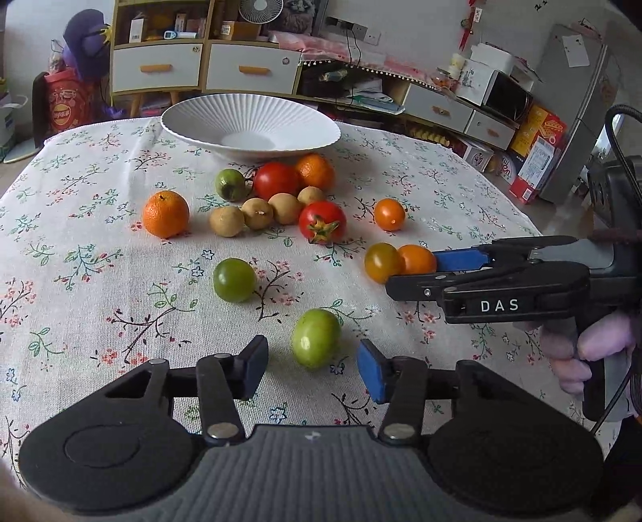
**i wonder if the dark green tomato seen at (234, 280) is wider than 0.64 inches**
yep

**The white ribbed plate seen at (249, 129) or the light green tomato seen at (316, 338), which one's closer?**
The light green tomato, I think.

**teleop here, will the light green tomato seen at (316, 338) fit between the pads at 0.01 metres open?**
nope

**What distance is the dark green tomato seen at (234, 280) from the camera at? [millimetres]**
That's 171 millimetres.

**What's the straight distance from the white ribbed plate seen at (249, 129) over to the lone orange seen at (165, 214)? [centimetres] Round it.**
Straight line: 22 centimetres.

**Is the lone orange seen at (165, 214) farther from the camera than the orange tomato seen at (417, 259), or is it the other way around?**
The orange tomato is further away.

